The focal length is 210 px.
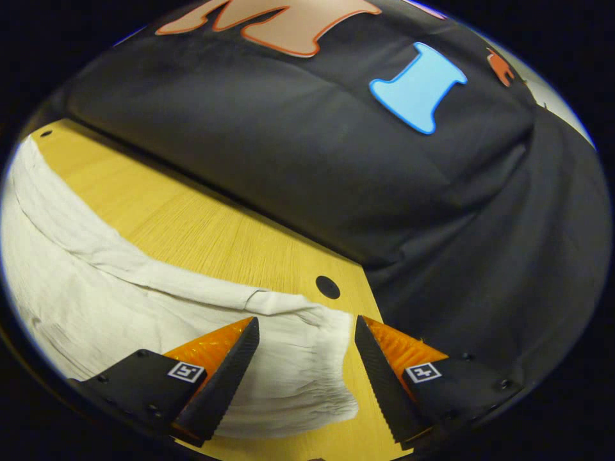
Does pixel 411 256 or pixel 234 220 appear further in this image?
pixel 411 256

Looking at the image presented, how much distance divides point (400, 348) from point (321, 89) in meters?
0.32

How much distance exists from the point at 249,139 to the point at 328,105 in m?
0.12

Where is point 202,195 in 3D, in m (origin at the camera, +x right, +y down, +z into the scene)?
(-0.180, -0.069, 0.316)

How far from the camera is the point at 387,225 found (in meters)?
0.42

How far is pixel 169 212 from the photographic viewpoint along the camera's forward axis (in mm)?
240

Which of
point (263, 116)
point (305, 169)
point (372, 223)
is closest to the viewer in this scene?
point (263, 116)

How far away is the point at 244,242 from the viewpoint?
30.3cm

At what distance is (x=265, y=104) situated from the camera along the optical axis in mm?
224

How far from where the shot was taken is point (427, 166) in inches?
12.78

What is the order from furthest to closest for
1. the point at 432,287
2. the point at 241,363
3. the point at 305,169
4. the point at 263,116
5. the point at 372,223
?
the point at 432,287 → the point at 372,223 → the point at 305,169 → the point at 263,116 → the point at 241,363

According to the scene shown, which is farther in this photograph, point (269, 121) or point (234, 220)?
point (234, 220)

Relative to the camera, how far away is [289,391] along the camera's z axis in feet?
0.46

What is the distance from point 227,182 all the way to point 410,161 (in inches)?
12.61

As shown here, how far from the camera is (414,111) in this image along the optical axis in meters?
0.25

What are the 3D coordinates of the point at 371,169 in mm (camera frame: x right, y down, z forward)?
(107, -115, 316)

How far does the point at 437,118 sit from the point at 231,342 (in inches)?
17.40

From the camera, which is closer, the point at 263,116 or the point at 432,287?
the point at 263,116

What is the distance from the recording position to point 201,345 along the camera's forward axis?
83 millimetres

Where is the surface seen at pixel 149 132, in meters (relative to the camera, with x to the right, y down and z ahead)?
(-0.254, -0.183, 0.220)

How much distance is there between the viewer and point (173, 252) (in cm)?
20.4

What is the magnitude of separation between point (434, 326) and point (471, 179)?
52.4 cm

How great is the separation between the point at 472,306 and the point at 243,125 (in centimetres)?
79.4
